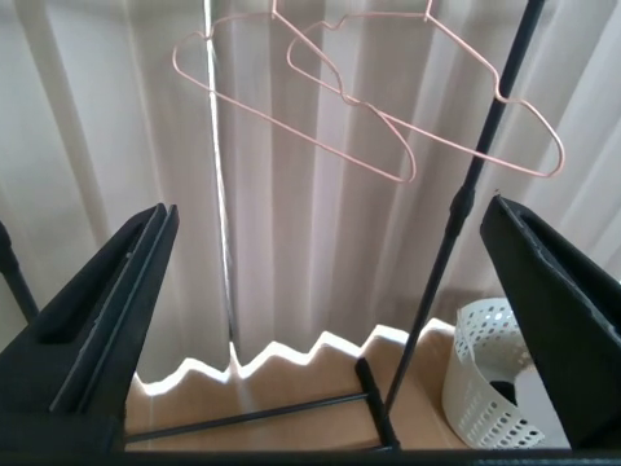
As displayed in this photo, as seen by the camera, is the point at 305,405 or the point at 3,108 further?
the point at 305,405

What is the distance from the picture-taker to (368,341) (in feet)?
4.845

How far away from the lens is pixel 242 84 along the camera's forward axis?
2.504ft

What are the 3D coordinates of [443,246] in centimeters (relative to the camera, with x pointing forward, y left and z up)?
(79.8, -24.8, -2.5)

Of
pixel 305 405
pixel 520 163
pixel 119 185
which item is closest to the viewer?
pixel 119 185

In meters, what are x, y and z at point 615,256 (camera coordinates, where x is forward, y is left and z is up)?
(1.455, -1.038, -0.082)

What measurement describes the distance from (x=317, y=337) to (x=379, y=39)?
953 mm

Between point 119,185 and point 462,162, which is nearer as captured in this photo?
point 119,185

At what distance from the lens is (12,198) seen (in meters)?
0.788

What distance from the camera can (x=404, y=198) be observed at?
1127mm

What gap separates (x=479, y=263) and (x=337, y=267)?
1.488ft

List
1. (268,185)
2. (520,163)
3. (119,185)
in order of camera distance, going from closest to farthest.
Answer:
(119,185), (268,185), (520,163)

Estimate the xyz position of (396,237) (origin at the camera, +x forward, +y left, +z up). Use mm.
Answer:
(1209, -244, -13)

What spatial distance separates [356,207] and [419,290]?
17.03 inches

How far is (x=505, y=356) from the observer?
4.457 feet

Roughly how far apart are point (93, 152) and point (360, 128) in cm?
53.9

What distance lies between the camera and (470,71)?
0.907 m

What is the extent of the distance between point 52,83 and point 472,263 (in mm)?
1180

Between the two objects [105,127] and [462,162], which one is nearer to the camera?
[105,127]

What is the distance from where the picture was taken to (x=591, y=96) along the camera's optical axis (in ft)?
3.189

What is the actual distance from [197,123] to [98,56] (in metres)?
0.191

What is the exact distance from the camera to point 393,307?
142.5 cm

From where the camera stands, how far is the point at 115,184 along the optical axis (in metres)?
0.809
